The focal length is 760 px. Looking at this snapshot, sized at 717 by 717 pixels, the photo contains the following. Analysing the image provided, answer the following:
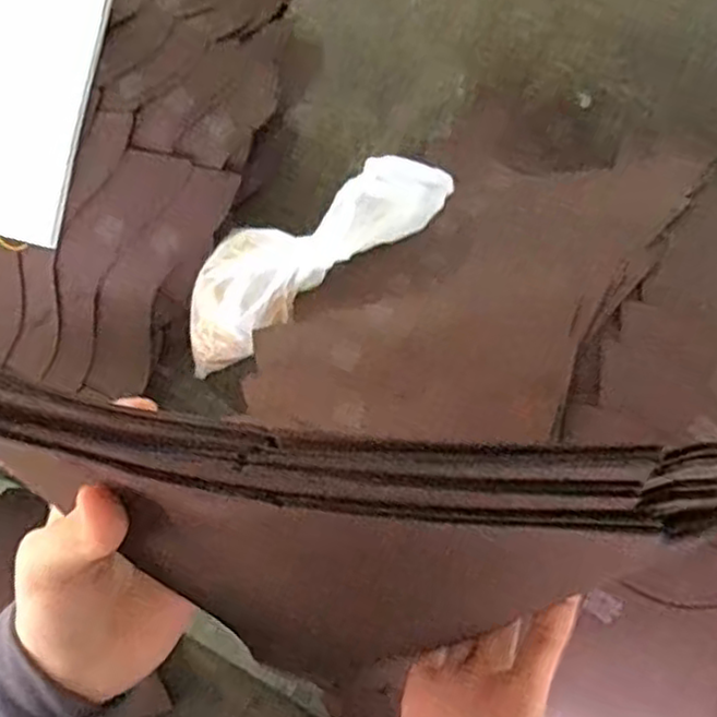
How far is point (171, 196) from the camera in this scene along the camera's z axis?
730mm

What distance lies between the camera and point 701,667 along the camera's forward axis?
54.8 centimetres

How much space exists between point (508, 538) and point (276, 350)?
0.26 meters

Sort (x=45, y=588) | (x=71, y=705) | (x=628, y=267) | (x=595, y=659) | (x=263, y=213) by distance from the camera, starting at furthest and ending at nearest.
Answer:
(x=263, y=213) → (x=628, y=267) → (x=595, y=659) → (x=71, y=705) → (x=45, y=588)

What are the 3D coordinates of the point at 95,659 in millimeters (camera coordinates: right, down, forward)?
(-104, 119, 277)

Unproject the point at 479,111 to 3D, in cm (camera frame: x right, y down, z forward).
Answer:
(11.7, -23.9, 83.4)

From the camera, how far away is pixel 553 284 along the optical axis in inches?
25.10

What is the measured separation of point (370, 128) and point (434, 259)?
0.21 meters

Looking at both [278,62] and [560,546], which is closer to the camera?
[560,546]

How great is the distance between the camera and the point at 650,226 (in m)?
0.68

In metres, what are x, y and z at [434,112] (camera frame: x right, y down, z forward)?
(0.073, -0.240, 0.837)

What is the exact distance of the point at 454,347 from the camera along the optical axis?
61.2 centimetres

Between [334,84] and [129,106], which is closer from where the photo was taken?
[129,106]

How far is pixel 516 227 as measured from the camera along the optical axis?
0.72m

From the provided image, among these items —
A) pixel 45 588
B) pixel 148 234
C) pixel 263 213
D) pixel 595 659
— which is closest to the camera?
pixel 45 588

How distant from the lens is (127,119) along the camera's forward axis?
28.42 inches

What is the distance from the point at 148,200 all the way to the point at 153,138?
0.06 m

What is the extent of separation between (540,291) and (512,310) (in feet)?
0.09

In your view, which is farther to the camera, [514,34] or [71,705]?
[514,34]

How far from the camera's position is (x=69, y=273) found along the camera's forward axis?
701 mm

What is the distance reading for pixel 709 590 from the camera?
1.815ft

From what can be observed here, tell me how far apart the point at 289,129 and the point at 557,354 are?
1.298 feet

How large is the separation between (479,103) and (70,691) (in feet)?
2.33
